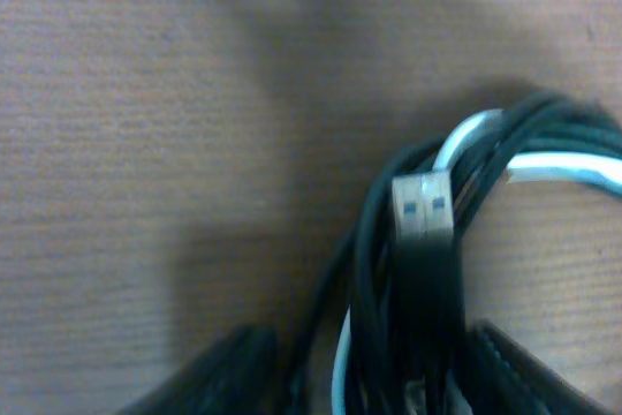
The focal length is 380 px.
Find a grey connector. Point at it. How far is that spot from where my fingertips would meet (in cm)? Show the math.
Where the fingertips would meet: at (363, 341), depth ≈ 9.5 cm
Grey connector: at (422, 190), depth ≈ 7.7 cm
Forward = object depth - fingertip depth = 7.7 - 9.5 = -1.8 cm
Right of the fingertips ≈ 1.2 cm
Down from the fingertips ≈ -3.7 cm
Straight-line distance = √(forward² + right² + down²) = √((-1.8)² + 1.2² + (-3.7)²) = 4.3 cm
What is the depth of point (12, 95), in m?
0.099
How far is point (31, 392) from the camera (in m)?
0.092
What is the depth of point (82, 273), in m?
0.096
